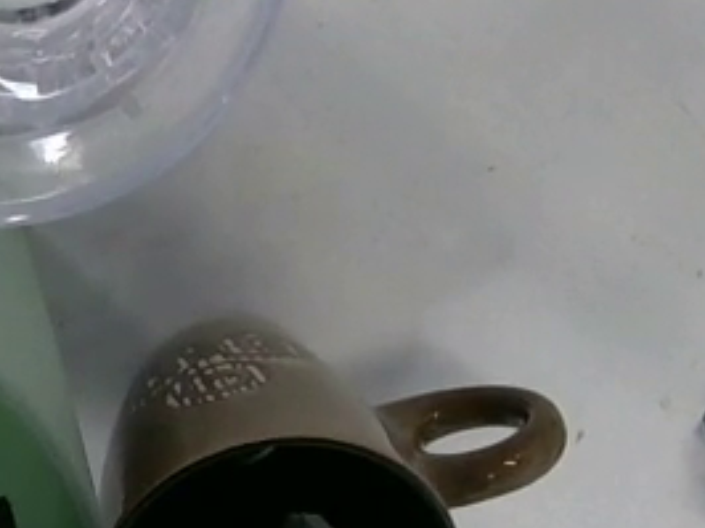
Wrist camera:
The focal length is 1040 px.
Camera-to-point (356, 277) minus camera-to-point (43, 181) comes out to 113 mm.
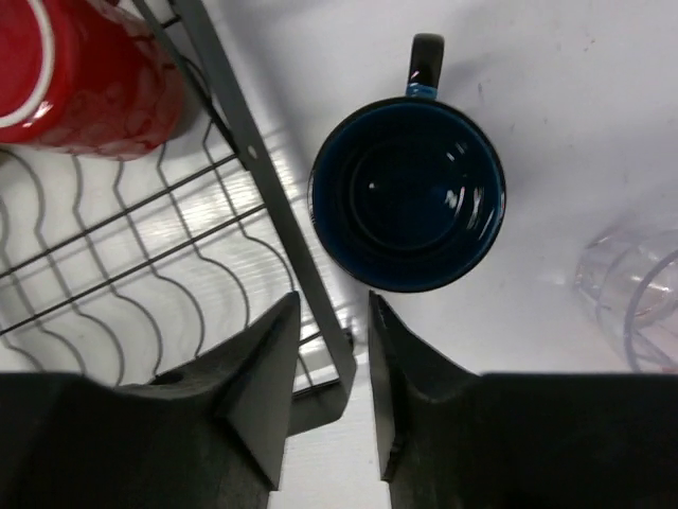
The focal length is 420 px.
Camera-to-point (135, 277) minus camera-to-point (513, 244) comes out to 42 mm.
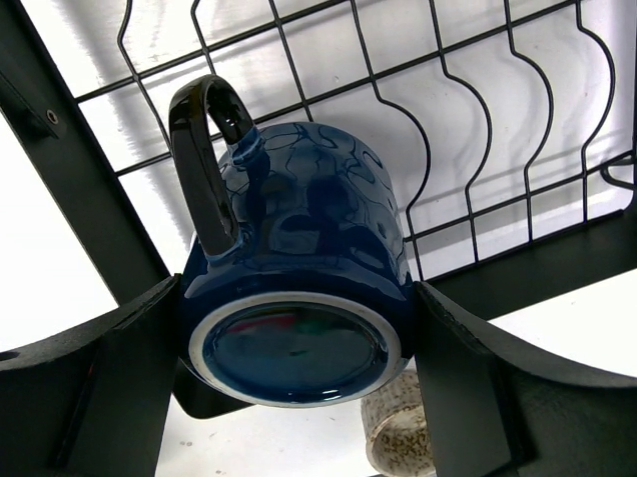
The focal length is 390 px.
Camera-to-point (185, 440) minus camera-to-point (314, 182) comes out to 169 mm.
